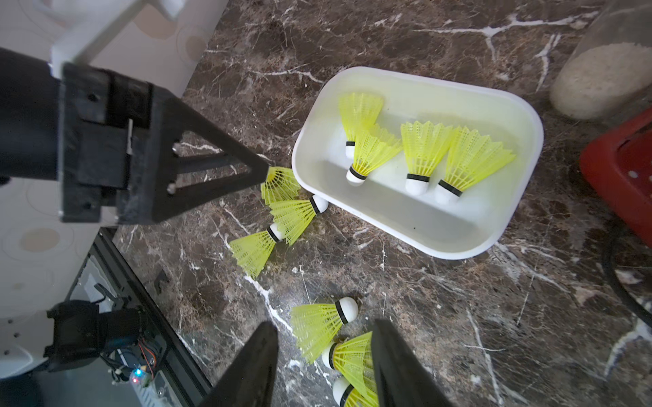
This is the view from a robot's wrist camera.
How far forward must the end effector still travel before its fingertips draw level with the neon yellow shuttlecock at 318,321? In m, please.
0.120

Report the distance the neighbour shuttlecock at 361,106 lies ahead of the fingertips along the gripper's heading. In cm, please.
25.3

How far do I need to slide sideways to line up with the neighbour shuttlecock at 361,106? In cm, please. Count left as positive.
-4.4

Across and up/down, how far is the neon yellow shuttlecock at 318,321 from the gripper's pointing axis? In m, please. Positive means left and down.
0.010, 0.151

